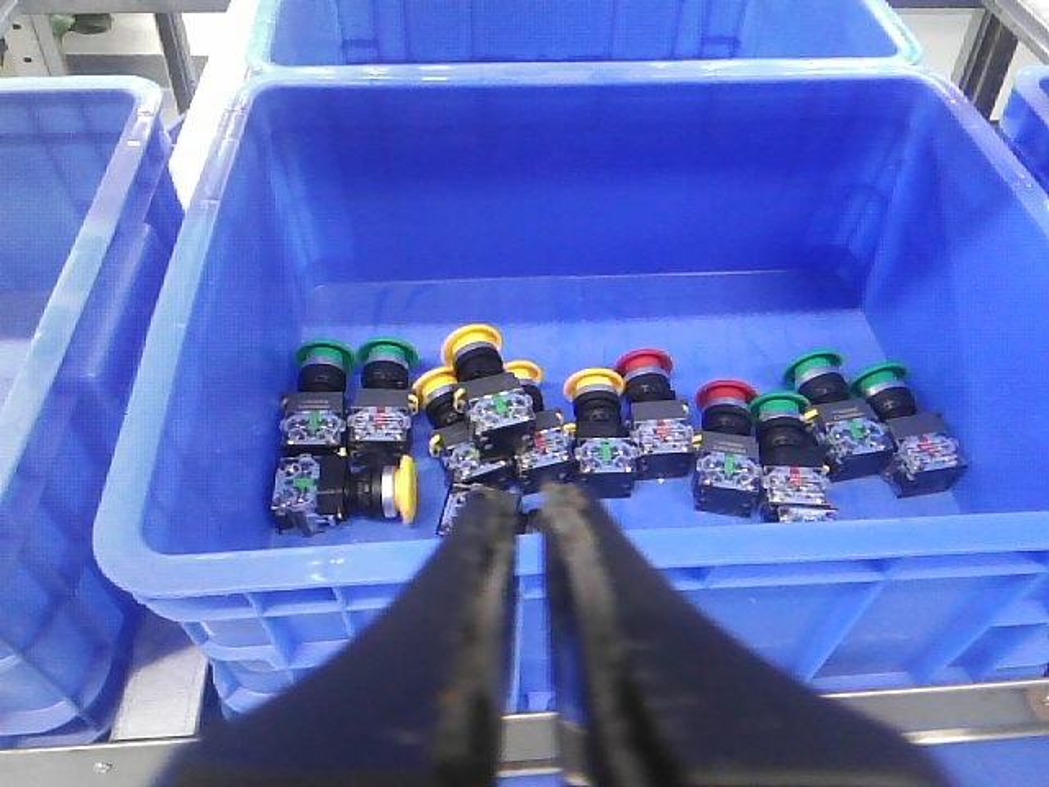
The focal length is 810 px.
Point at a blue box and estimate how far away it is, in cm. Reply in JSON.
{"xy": [297, 31], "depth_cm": 57.7}
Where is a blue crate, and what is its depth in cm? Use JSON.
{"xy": [92, 213], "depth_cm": 38.4}
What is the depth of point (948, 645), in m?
0.363
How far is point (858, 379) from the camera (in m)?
0.506
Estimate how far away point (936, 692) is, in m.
0.395
